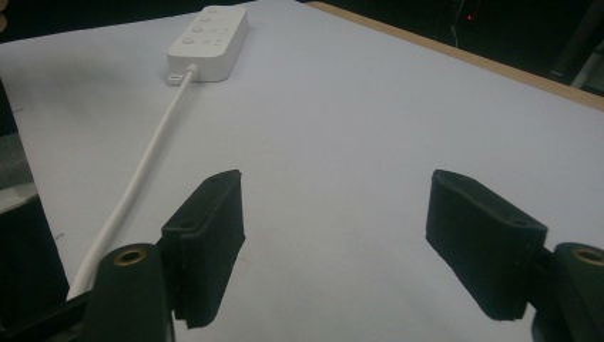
How much further away from here is pixel (530,54) than pixel (553,308)? Measure in centimetres.
147.2 centimeters.
How much further away from here is pixel (66,203) than pixel (24,270)? Measure in centimetres.
3.2 centimeters.
How much further away from here is pixel (536,19) than pixel (265,67)? Measure in centimetres.
106.4 centimeters.
Give an estimate of the distance between pixel (66,203) and pixel (530,54). Measure in centimetres.
195.5 centimeters.
Range to pixel (574,210)? Measure in centimetres.
23.9 centimeters.
Pixel (536,19) from pixel (24,270), distance? Measure in centimetres.
197.5 centimeters.
what's the real distance pixel (574,210) to pixel (265,67)
Measure in centimetres.
34.6 centimeters.
